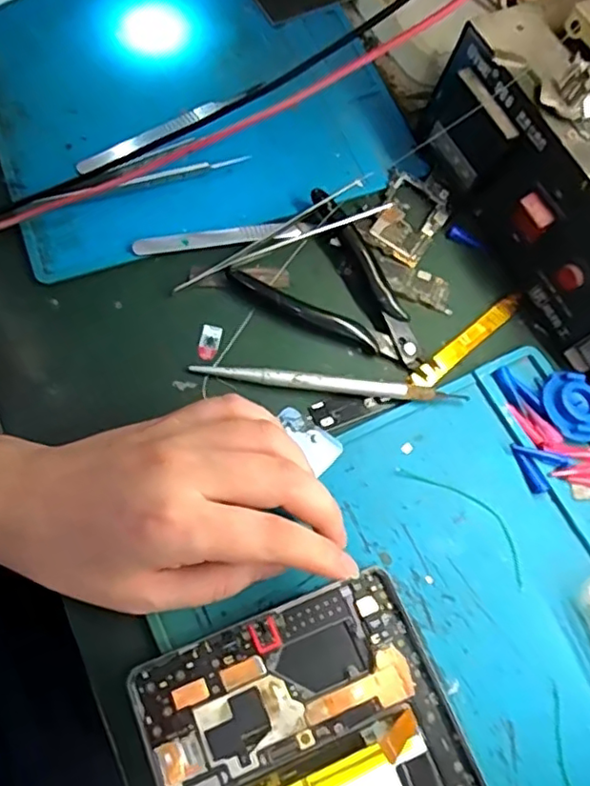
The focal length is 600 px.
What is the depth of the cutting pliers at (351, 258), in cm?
33.1
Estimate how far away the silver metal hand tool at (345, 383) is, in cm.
31.8
